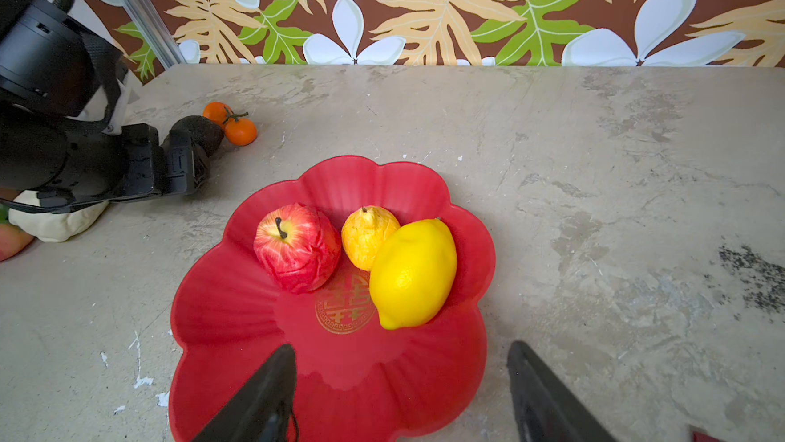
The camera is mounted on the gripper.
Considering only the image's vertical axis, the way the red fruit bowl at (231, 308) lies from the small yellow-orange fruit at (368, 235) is down.
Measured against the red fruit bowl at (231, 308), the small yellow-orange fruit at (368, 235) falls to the right in the image.
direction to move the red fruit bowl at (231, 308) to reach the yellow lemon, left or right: right
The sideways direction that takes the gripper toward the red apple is left.
